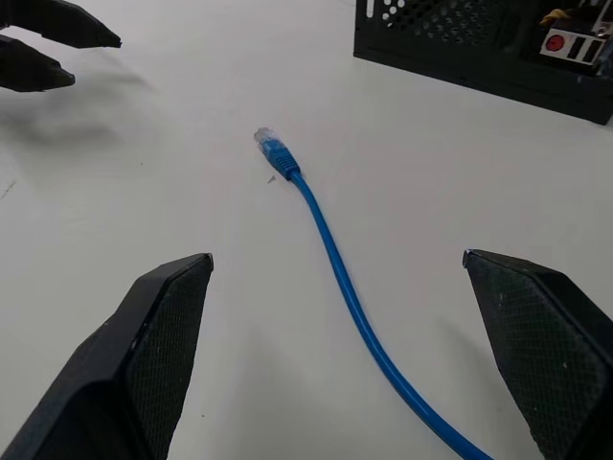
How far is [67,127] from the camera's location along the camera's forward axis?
252mm

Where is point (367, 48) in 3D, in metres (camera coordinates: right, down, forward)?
(0.053, -0.147, 0.302)

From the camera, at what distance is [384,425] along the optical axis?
0.393 ft

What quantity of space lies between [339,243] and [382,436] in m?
0.081

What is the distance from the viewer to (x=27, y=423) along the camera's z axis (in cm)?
5.4

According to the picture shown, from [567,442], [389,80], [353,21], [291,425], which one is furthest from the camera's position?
[353,21]

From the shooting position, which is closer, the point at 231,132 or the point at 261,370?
the point at 261,370

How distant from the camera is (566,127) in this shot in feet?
0.754

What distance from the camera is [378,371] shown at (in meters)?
0.133

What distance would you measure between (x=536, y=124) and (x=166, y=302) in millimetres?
251

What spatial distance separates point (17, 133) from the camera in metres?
0.249

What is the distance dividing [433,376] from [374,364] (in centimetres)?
2.0

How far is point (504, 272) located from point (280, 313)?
8.8cm

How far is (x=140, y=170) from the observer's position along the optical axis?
21.8 cm

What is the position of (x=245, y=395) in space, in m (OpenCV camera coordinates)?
(-0.018, 0.053, 0.121)

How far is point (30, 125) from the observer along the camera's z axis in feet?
0.841

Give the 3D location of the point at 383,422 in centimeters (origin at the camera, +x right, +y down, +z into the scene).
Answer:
(2.6, 6.2, 12.1)

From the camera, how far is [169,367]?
7.2cm

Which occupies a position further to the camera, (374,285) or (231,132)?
(231,132)

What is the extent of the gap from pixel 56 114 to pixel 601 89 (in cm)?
35.7

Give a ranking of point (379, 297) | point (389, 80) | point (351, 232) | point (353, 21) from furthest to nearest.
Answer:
point (353, 21), point (389, 80), point (351, 232), point (379, 297)

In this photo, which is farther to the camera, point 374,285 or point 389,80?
point 389,80
